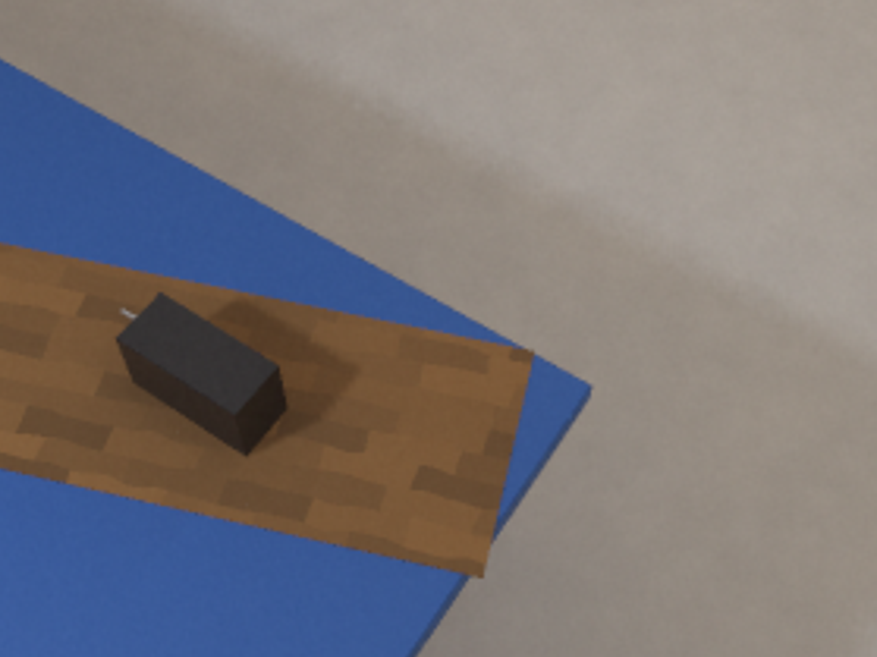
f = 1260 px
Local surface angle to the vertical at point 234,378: 90°
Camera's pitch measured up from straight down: 32°
